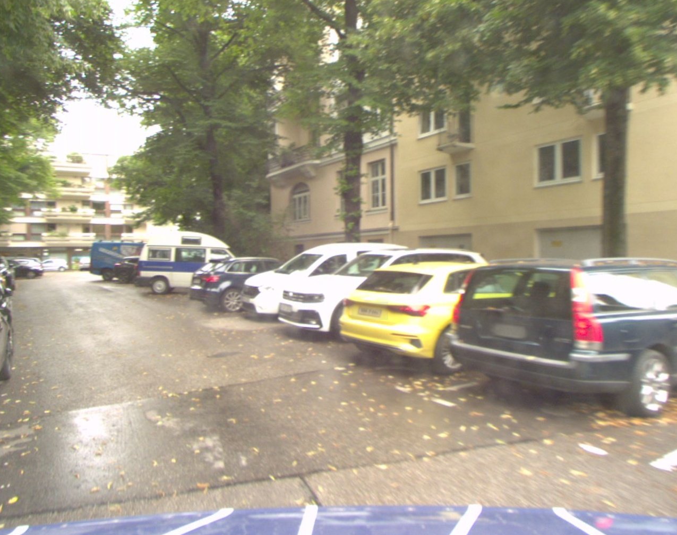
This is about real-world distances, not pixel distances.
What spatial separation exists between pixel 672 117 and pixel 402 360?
1185 cm

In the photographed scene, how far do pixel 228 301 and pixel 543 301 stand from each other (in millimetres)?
8932

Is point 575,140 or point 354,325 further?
point 575,140

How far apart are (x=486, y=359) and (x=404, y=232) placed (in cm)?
1706

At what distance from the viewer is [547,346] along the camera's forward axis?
4387 millimetres

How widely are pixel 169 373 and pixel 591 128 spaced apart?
14.0 metres

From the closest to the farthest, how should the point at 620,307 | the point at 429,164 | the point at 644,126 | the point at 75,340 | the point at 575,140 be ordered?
1. the point at 620,307
2. the point at 75,340
3. the point at 644,126
4. the point at 575,140
5. the point at 429,164

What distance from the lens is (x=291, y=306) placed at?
28.2ft

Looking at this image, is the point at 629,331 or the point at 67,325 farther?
the point at 67,325

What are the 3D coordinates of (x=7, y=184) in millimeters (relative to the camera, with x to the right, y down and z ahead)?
(-19230, -4831, 26925)

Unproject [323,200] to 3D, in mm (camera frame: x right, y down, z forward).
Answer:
(-957, -3812, 27486)

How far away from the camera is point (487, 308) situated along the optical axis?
16.0 ft

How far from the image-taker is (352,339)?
21.6 feet

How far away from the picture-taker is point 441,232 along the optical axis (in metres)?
19.9

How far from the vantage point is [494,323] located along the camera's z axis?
4897 mm

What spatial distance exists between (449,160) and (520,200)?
3.70 meters

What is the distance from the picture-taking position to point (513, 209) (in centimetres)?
1717

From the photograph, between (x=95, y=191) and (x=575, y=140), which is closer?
(x=575, y=140)

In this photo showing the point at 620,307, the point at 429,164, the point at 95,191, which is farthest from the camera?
the point at 95,191

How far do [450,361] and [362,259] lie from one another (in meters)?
5.09

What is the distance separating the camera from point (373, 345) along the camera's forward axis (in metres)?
6.28

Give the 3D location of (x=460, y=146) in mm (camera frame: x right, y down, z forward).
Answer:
(4438, -4472, 18100)

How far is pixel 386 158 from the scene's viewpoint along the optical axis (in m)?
22.9
